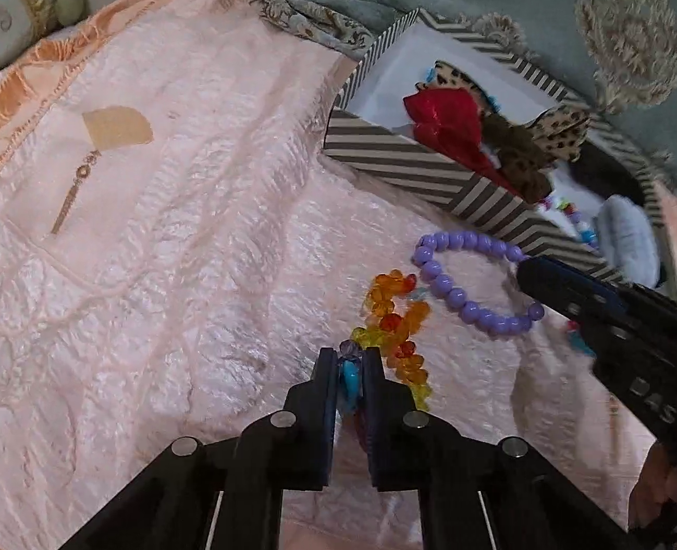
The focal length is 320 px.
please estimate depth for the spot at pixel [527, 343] It's roughly 14.7 centimeters from the lens.
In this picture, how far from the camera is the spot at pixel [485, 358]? The camera is 13.8 centimeters from the spot at pixel [485, 358].
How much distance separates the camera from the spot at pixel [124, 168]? Looks like 14.6 centimeters.
